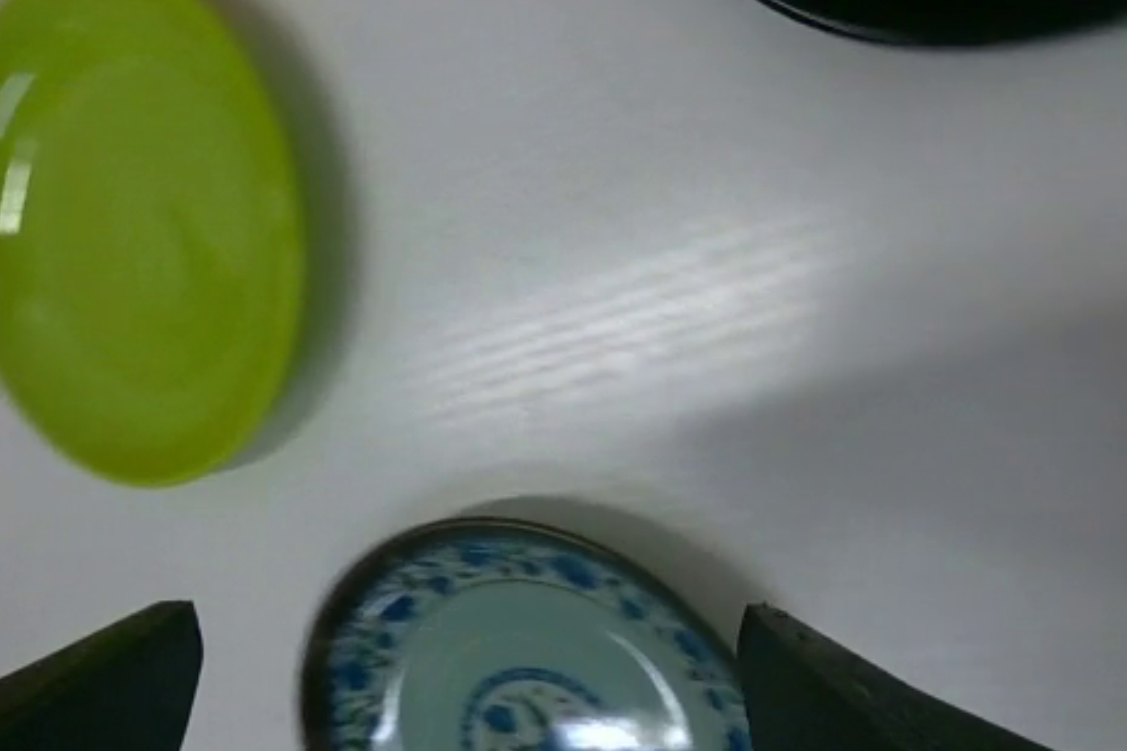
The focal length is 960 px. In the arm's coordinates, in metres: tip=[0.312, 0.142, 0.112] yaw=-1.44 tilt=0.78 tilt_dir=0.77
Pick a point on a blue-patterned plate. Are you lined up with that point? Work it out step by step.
Blue-patterned plate: pixel (524, 730)
Going straight down, the gripper lands at: (684, 493)
Offset right in the image ≈ -0.042 m
Offset up in the image ≈ -0.074 m
Image right, in the arm's axes = (cos(yaw), sin(yaw)) = (cos(-1.44), sin(-1.44)) = (0.130, -0.991)
Image up, in the arm's axes = (-sin(yaw), cos(yaw)) = (0.991, 0.130)
Move = offset right × image right + offset up × image up = -0.042 × (0.130, -0.991) + (-0.074) × (0.991, 0.130) = (-0.079, 0.032) m
Target = tip + move = (0.312, 0.142) + (-0.079, 0.032) = (0.233, 0.174) m
Distance to move = √((-0.079)² + 0.032²) = 0.085 m
Lined up (within 0.02 m)? 0.085 ≥ 0.02, so no
